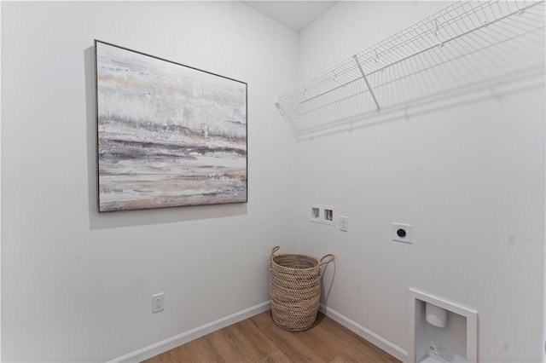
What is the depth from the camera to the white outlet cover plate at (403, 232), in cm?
150.4
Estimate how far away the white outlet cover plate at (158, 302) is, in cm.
155.8
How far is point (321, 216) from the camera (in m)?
2.006
